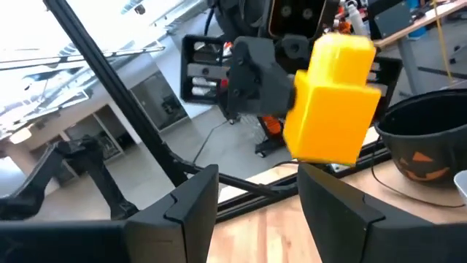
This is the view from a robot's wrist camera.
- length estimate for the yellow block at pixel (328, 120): 5.9 cm
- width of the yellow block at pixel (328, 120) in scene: 3.6 cm
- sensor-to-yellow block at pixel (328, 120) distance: 10.8 cm
